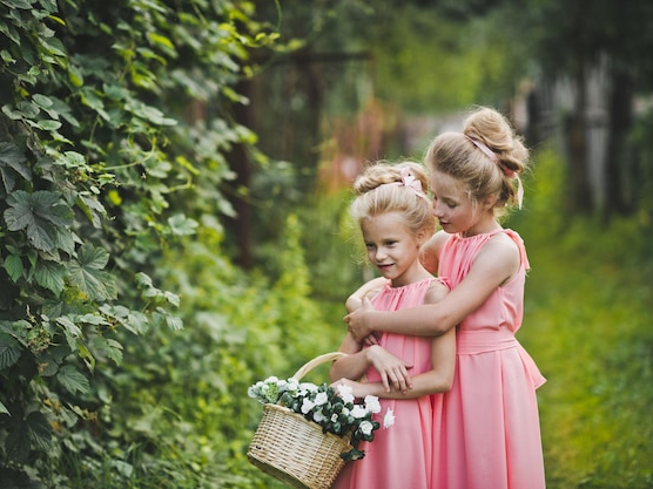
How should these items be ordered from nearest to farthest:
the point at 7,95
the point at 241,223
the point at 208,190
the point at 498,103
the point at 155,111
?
the point at 7,95, the point at 155,111, the point at 208,190, the point at 241,223, the point at 498,103

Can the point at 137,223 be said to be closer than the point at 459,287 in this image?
No

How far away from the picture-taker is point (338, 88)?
29.8 feet

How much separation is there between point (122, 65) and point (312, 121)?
5.32m

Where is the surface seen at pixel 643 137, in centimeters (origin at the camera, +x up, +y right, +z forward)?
(135, 400, 1127)

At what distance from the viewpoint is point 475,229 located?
3.16 metres

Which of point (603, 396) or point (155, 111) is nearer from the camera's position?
point (155, 111)

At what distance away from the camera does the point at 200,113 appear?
6.95 m

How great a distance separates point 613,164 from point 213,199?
9944 mm

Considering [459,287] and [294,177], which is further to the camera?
[294,177]

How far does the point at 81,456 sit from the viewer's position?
3788mm

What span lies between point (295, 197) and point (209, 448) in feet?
15.3

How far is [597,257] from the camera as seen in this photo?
1142 cm

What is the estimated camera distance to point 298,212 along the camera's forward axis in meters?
8.65

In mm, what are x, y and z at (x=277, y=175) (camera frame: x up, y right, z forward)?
(645, -454, 8236)

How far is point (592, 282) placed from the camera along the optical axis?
32.5ft

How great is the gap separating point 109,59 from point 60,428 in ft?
5.25

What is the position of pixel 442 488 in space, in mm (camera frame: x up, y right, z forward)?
(-842, 399, 3061)

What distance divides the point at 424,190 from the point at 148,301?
113 centimetres

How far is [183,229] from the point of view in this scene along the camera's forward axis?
3823mm

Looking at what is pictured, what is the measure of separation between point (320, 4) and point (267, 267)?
2.72 meters

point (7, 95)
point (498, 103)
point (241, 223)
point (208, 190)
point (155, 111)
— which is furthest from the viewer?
point (498, 103)

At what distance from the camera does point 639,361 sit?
654 cm
